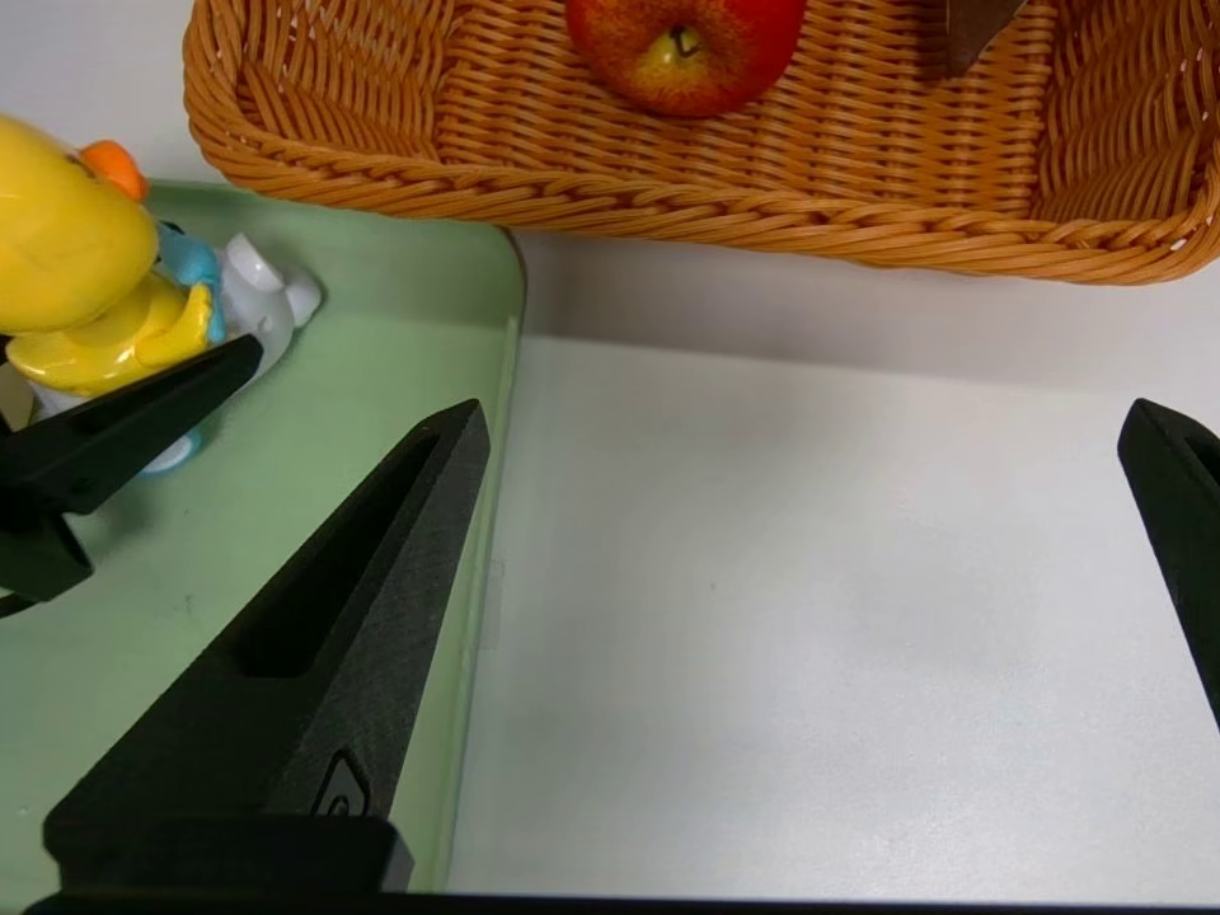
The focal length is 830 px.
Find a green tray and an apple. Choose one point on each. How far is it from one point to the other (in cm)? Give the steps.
Green tray: at (54, 675), depth ~ 29.1 cm
Apple: at (691, 55), depth ~ 26.0 cm
Offset in the image plane ~ 30.7 cm
Depth offset = 29.1 - 26.0 = 3.1 cm
Total distance = sqrt(offset in the image plane**2 + depth offset**2) = sqrt(30.7**2 + 3.1**2) = 30.9 cm
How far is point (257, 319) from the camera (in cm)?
26.7
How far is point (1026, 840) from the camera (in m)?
0.274
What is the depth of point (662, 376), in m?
0.303
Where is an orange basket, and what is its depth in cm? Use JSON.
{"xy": [1059, 167], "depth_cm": 28.6}
